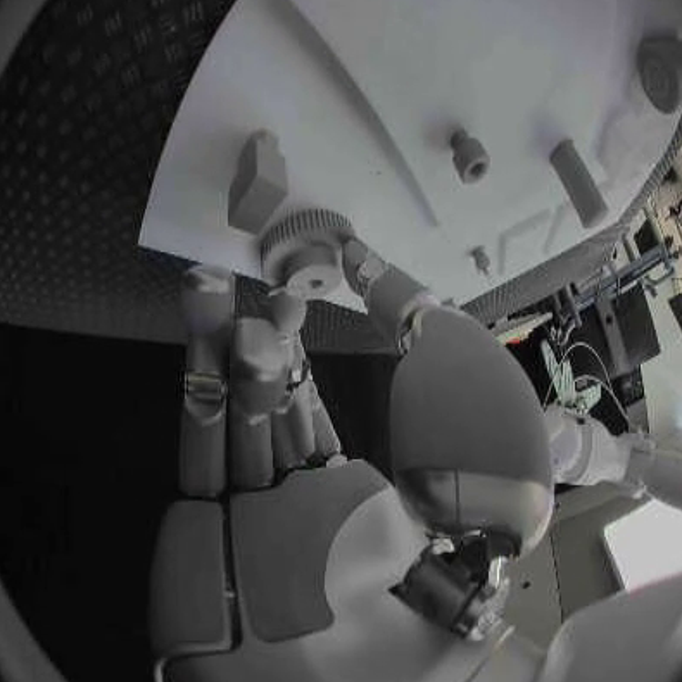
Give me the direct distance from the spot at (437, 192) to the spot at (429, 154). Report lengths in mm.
Looks like 24 millimeters.

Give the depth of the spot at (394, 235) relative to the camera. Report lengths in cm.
The depth is 14.5 centimeters.

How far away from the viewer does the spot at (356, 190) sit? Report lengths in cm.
The camera is 10.5 centimeters from the spot at (356, 190).

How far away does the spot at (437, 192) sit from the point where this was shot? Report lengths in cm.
Somewhere near 9.9 centimeters.

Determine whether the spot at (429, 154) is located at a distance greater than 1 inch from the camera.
Yes.

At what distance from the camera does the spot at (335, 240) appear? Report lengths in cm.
Around 12.2 centimeters.

